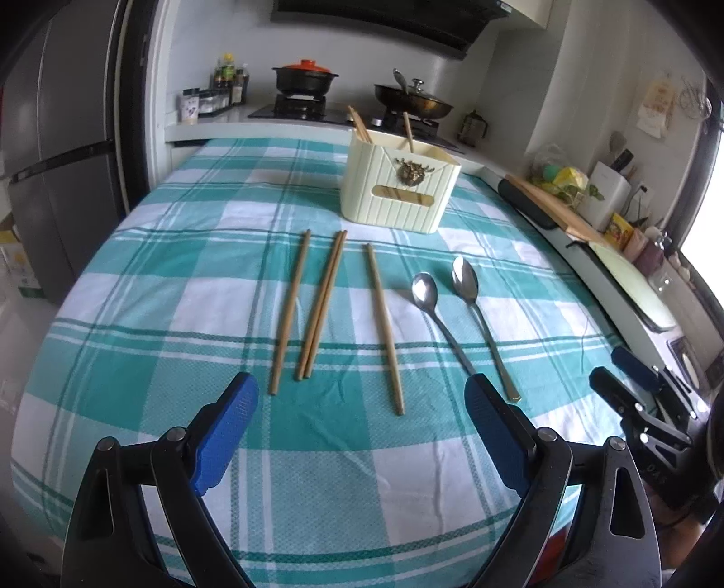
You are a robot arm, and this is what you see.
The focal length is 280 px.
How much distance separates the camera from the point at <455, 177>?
368 mm
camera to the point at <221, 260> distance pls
292 mm
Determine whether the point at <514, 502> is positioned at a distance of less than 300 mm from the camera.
yes
